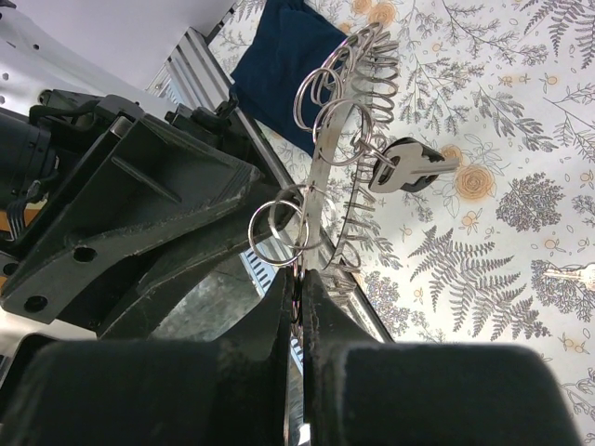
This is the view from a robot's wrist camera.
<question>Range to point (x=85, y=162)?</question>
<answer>Point (x=85, y=162) sits about 16 centimeters away.</answer>
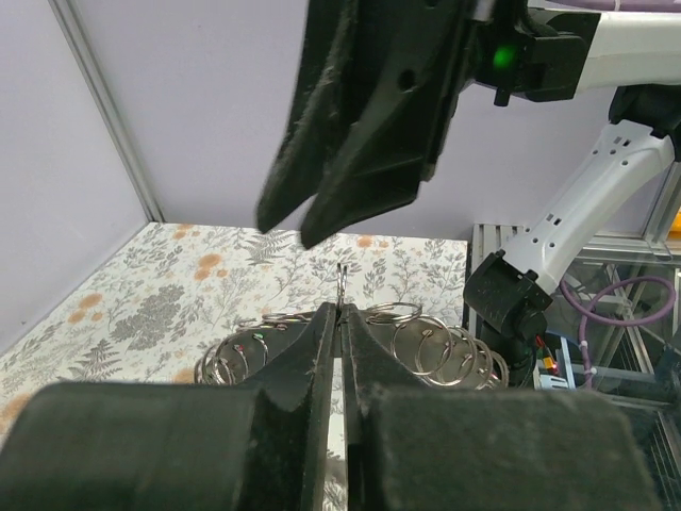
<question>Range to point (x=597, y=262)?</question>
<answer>Point (x=597, y=262) sits about 71 centimeters away.</answer>
